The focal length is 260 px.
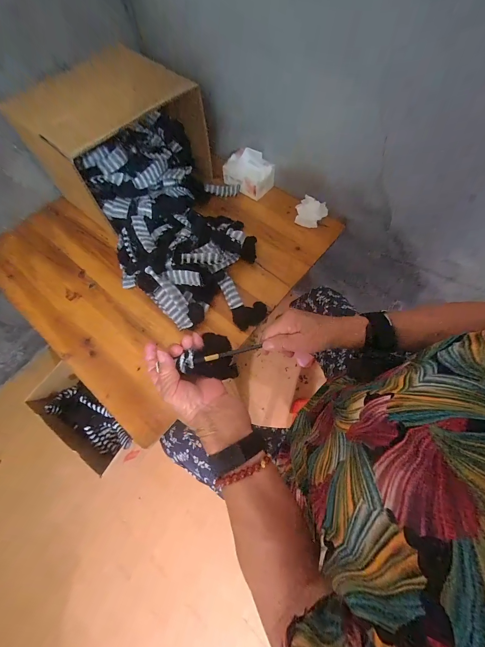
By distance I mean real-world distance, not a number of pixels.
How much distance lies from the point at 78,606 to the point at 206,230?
113.4cm

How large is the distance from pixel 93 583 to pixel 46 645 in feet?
0.547

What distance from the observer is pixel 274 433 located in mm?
517

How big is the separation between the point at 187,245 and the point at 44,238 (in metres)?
0.424

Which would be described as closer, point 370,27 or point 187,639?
point 370,27

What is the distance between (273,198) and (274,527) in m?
0.761

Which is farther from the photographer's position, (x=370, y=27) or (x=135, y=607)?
(x=135, y=607)

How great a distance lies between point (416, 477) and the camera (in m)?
0.179

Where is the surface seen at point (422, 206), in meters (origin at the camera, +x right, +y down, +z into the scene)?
(0.385, -0.251, 0.546)

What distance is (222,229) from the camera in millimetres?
673

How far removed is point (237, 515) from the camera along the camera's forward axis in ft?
0.881

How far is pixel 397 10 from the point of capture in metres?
0.203

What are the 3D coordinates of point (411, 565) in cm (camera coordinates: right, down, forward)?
(9.9, 14.2, 15.0)

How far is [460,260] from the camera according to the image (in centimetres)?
58.1

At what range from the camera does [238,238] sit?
23.87 inches

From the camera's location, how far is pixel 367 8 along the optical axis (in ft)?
0.658

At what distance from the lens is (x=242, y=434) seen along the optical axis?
296 mm

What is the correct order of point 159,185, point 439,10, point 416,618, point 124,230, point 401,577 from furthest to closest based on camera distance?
point 159,185, point 124,230, point 439,10, point 401,577, point 416,618

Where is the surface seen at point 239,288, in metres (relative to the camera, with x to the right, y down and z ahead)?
(-0.009, -0.090, 0.652)

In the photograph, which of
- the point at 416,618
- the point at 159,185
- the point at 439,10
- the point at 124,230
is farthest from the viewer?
the point at 159,185

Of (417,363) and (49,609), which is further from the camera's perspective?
(49,609)

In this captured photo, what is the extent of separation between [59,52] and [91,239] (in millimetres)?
392

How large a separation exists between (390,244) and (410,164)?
219mm
